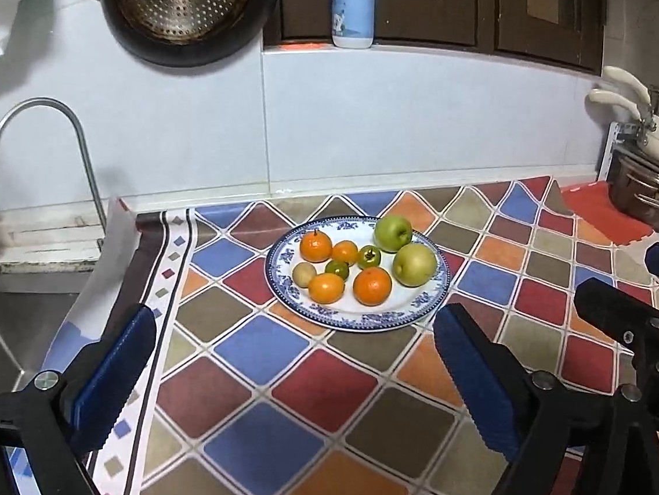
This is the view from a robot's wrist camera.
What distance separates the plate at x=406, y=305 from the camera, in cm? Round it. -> 35 centimeters
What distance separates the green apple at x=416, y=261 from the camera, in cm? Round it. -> 37 centimeters
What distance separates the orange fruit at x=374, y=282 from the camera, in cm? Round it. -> 35 centimeters
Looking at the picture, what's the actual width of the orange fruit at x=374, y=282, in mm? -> 41 millimeters
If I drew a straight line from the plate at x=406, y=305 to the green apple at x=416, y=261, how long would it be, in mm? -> 50 millimeters
